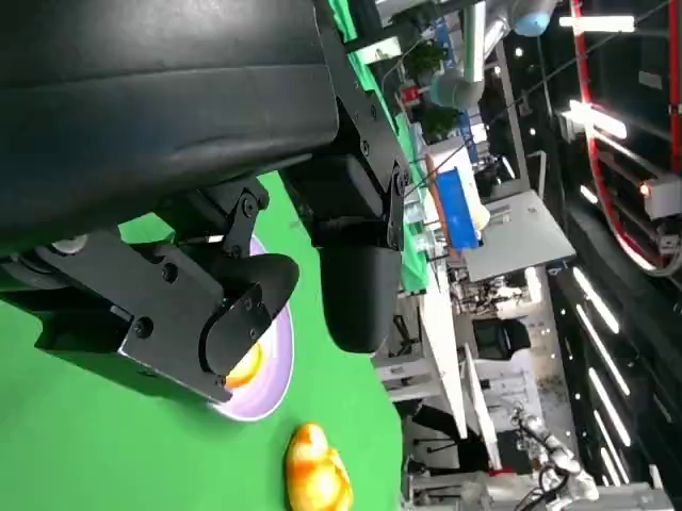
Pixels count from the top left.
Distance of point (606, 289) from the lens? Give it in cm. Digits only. 515.6
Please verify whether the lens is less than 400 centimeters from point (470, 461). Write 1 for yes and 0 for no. 1
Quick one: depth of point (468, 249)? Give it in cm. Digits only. 165.1
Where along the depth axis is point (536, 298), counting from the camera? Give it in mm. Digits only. 5250
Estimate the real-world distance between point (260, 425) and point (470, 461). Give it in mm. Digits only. 2941
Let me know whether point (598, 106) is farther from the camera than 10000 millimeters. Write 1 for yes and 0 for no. 0
